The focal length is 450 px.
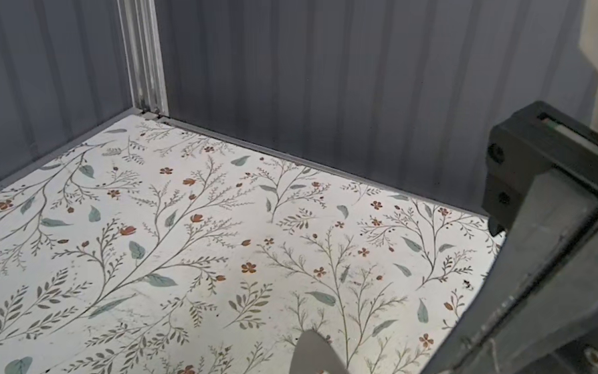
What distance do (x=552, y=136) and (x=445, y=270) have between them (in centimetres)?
41.5

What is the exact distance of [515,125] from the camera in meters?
0.148

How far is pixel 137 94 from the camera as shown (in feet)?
2.767

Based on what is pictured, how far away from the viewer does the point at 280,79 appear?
2.401 feet

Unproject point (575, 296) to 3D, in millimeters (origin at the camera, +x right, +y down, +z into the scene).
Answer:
(73, 27, 108)

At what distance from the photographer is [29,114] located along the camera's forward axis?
0.682 m

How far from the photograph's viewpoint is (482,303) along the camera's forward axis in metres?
0.118

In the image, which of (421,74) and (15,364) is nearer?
(15,364)

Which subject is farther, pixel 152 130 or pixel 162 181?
pixel 152 130

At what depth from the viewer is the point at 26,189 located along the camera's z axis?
628 millimetres

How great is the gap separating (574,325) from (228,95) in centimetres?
73.1

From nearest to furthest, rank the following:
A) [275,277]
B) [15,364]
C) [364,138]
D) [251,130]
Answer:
1. [15,364]
2. [275,277]
3. [364,138]
4. [251,130]

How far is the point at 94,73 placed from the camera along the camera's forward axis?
2.483 ft

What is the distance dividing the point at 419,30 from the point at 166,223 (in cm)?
39.9

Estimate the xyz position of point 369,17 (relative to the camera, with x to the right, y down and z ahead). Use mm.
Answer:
(101, -221, 616)

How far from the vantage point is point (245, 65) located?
29.48 inches

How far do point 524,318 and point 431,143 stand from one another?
0.582m

